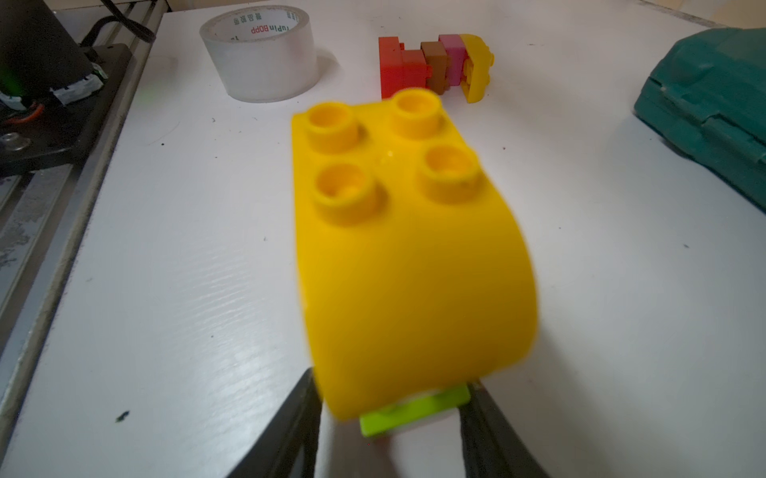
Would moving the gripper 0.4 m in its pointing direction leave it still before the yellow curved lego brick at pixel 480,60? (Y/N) N
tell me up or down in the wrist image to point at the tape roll Direction: up.
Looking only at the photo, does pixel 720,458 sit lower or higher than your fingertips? Pixel 720,458 is lower in the photo.
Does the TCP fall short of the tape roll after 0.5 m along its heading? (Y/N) N
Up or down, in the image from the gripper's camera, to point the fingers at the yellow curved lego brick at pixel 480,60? That's a move up.
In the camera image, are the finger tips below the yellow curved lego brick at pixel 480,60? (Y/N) Y.
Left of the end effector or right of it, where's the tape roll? Left!
